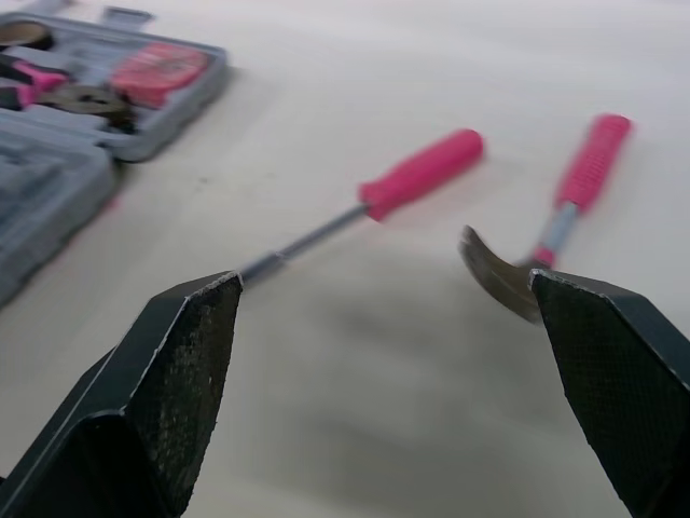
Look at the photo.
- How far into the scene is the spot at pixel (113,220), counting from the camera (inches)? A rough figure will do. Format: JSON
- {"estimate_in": 8}
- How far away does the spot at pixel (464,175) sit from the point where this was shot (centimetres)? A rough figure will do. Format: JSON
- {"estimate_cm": 23}
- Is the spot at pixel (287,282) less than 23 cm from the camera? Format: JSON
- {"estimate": true}
